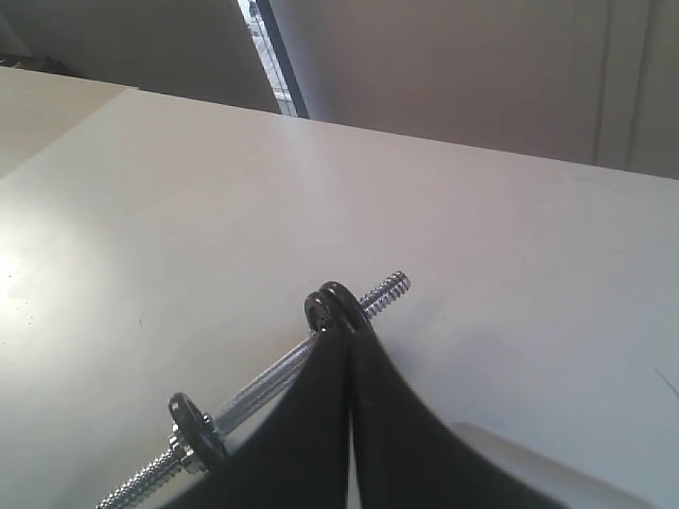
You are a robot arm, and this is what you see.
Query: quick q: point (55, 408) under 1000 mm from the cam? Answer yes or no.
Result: Yes.
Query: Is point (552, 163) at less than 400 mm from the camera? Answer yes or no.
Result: No.
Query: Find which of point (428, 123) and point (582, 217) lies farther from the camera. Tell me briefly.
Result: Point (428, 123) is more distant.
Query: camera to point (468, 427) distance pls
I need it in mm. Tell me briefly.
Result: 476 mm from the camera.
